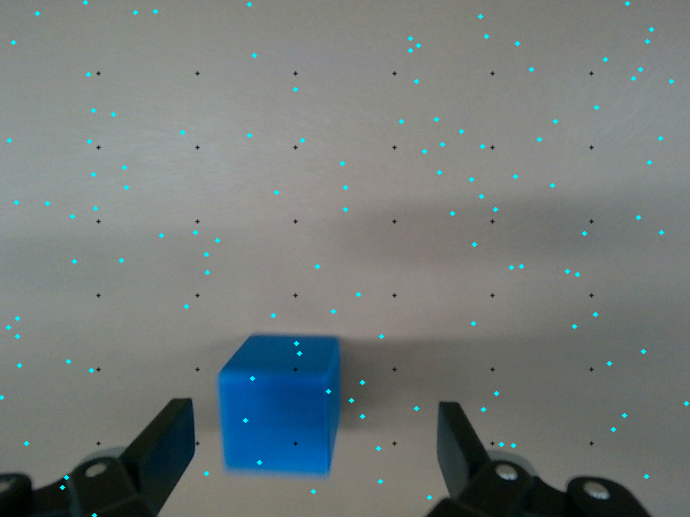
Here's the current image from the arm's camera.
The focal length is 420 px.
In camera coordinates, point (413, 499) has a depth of 23.7 centimeters.
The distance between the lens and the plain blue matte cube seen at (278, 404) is 17.9 centimeters.
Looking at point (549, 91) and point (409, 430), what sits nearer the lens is point (549, 91).
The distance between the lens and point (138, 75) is 20.4 centimeters.
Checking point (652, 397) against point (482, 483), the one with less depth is point (482, 483).
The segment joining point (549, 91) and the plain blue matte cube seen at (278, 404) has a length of 18.8 centimeters.
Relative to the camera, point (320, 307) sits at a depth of 21.9 centimeters.
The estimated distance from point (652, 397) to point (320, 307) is 18.0 centimeters.
